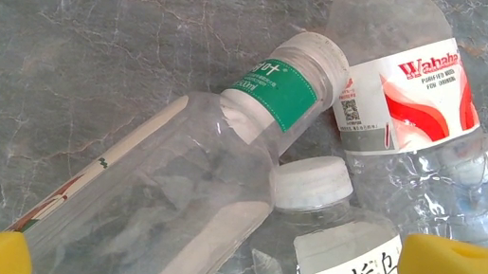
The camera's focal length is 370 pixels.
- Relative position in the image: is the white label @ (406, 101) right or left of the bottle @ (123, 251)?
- right
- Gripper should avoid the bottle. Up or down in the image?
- up
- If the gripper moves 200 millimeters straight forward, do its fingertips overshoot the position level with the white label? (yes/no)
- yes
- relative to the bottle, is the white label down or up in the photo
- up
